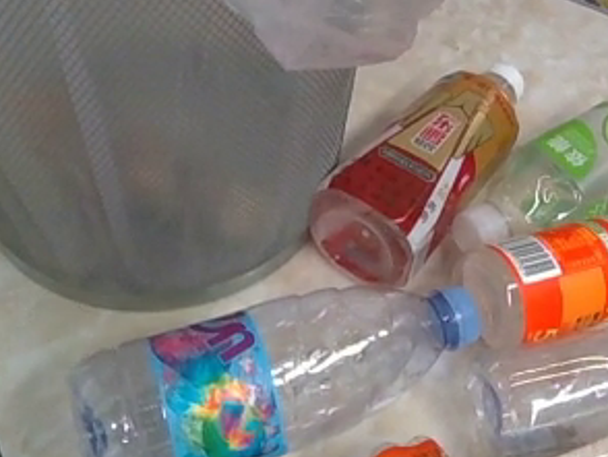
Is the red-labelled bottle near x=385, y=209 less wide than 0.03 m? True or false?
False
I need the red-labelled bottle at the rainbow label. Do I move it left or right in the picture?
left
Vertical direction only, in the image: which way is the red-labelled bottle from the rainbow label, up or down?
up
